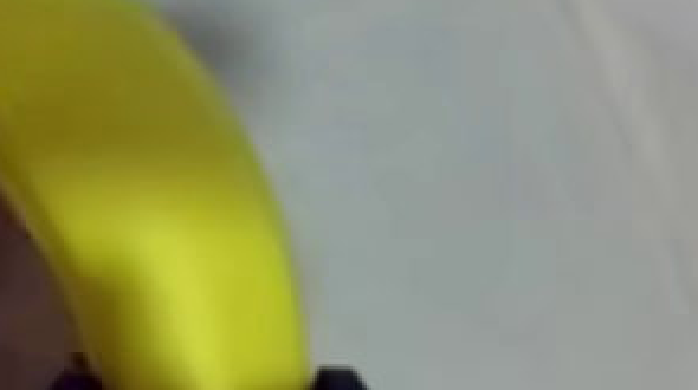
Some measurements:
the spot at pixel [561, 369] depth value: 0.396 m
3D distance between the spot at pixel [658, 336] and the spot at pixel [320, 67]: 0.212 m
the spot at pixel [282, 154] distance to camera: 0.344 m
farther one between the spot at pixel [658, 336] and the spot at pixel [320, 67]: The spot at pixel [658, 336]
closest between the spot at pixel [351, 126] and the spot at pixel [680, 296]: The spot at pixel [351, 126]
